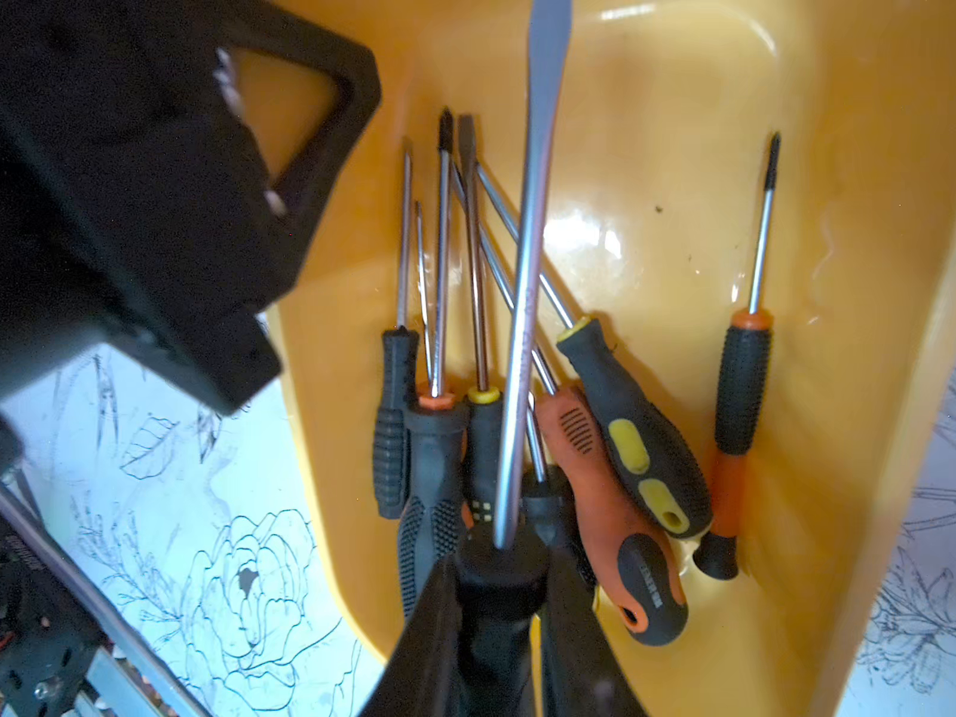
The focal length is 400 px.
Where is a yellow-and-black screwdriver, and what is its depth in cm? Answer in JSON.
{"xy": [654, 461], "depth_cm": 14.0}
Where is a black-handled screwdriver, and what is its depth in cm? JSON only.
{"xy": [399, 339], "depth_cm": 15.8}
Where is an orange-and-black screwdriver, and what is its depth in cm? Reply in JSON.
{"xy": [745, 354], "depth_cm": 13.4}
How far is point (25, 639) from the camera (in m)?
0.277
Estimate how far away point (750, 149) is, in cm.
12.6
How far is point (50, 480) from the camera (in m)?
0.315
